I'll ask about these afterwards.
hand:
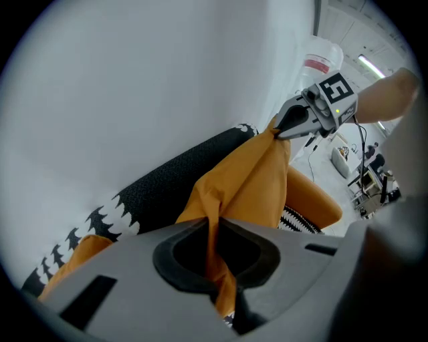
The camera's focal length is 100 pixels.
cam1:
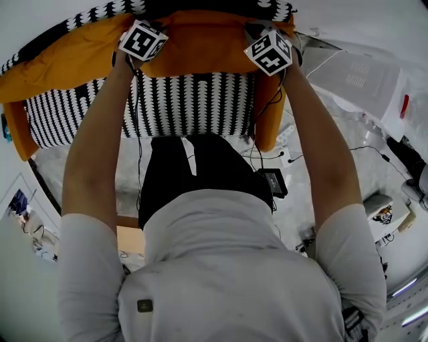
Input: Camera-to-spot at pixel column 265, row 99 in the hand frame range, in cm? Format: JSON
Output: {"value_cm": 43.9}
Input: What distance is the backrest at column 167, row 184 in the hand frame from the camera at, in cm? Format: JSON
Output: {"value_cm": 17.5}
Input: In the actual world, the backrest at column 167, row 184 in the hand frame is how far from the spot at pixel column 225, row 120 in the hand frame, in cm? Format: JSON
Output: {"value_cm": 23.5}
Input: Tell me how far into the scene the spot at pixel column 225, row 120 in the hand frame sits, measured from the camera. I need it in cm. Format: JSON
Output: {"value_cm": 28.0}
